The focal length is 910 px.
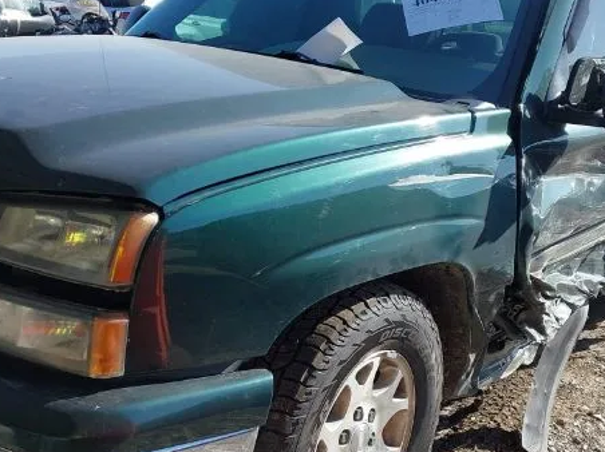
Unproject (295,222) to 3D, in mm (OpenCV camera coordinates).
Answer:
(-17, -7, 2020)

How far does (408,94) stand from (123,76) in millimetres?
860

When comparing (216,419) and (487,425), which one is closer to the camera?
(216,419)

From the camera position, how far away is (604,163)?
3.24 metres

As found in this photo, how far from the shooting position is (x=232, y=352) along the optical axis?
196 cm

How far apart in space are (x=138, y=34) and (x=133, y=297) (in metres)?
1.98

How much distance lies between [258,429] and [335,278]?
0.39 m

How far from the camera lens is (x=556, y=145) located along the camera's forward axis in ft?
9.37

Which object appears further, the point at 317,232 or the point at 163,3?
the point at 163,3

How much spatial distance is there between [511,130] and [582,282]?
0.93 metres

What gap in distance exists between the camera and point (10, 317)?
1846mm

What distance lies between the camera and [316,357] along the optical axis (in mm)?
2148

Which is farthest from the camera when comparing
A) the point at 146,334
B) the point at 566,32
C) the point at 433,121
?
the point at 566,32

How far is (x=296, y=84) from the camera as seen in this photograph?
2.55 metres

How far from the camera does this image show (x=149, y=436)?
1813 millimetres

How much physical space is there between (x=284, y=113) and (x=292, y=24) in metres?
1.04

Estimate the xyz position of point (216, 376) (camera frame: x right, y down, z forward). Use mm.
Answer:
(-186, 324, 1947)

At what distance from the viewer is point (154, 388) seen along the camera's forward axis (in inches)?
72.6

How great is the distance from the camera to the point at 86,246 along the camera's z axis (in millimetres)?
1836

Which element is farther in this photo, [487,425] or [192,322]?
[487,425]

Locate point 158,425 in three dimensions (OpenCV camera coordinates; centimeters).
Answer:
(-29, 40, 182)

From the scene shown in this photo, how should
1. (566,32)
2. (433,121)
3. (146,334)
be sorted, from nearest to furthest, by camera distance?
(146,334) → (433,121) → (566,32)

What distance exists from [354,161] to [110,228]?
2.16 feet
